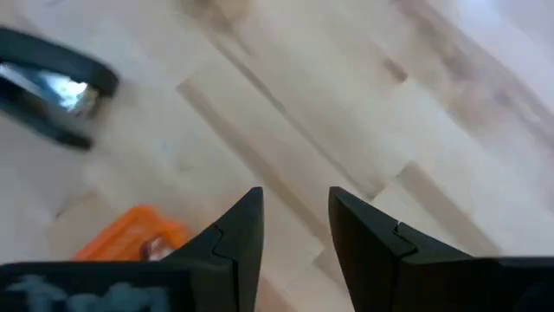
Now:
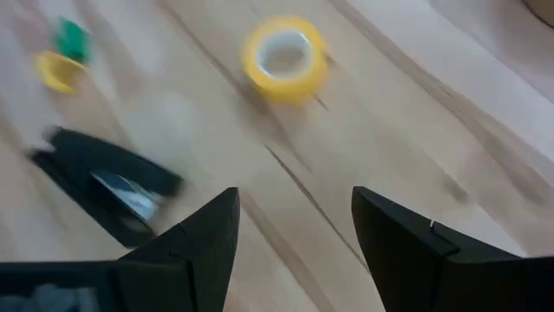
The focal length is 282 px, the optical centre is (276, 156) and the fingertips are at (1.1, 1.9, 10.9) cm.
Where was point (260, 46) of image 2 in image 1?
out of view
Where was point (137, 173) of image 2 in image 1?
[58, 62]
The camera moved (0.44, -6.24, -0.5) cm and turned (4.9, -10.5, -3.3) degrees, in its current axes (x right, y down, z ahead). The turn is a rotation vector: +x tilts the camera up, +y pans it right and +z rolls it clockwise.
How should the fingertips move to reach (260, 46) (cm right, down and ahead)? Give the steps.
Same point in image 1: out of view, so can't triangulate
Depth by eye ≈ 21.7 cm
Right of the camera = (x − centre x) × depth / focal length = (260 − 276) × 21.7 / 282 = -1.2 cm
Down from the camera = (y − centre y) × depth / focal length = (46 − 156) × 21.7 / 282 = -8.5 cm
Offset = (right, down, depth) − fingertips = (-1.2, -8.5, 21.7) − (1.1, 1.9, 10.9) = (-2.3, -10.4, 10.8) cm
Between the fingers? no
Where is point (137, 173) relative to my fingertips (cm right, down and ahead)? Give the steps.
Same point in image 1: (58, 62)
Lens distortion: small
Without the rotation = (58, 62) rotated by (-4.9, 10.5, 3.3) degrees = (139, 87)
Parallax in y = 87 − 173 = -86 px
Pixels from centre = 87 − 156 = -69 px
Depth = (focal length × move down − pixels from centre × move ahead) / parallax = (282 × (-6.24) − (-69) × (-0.5)) / (-86) = (-1759.68 − 34.5) / (-86) = -1794.18 / (-86) = 20.9 cm
Right of the camera ≈ -10.4 cm
Down from the camera ≈ 1.3 cm
Offset = (right, down, depth) − fingertips = (-10.4, 1.3, 20.9) − (1.1, 1.9, 10.9) = (-11.5, -0.6, 10.0) cm
Between the fingers? no
